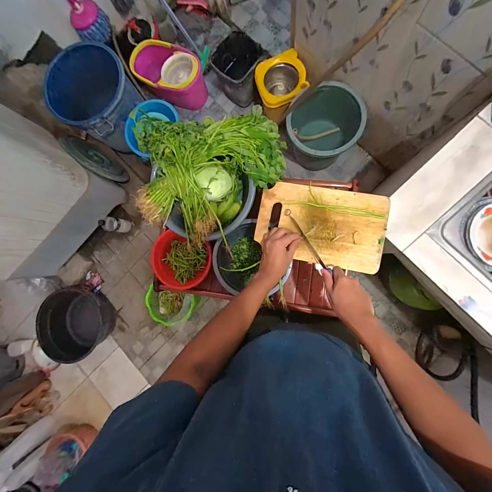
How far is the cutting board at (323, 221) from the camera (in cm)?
55.5
